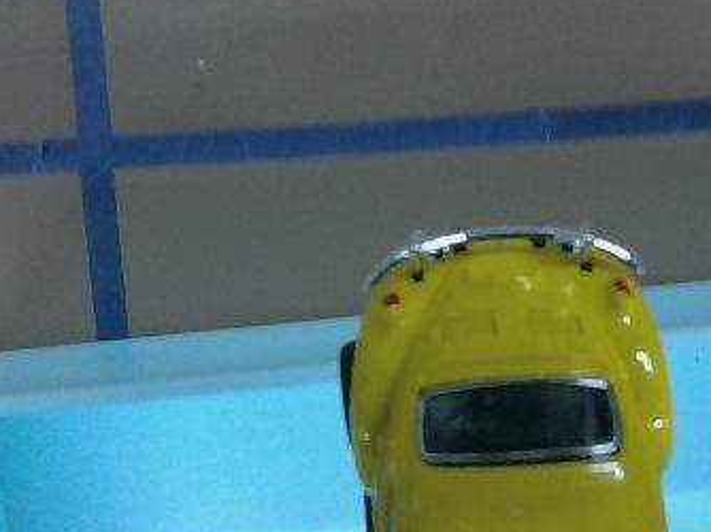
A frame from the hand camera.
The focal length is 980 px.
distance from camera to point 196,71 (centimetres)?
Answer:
Around 30.0 cm
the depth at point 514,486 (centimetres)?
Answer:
Around 13.2 cm
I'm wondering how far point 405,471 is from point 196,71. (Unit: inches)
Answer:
Around 7.6 in
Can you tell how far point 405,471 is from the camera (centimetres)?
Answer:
Around 13.7 cm
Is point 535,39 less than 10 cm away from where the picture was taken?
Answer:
Nope
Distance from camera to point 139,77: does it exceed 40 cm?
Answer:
Nope
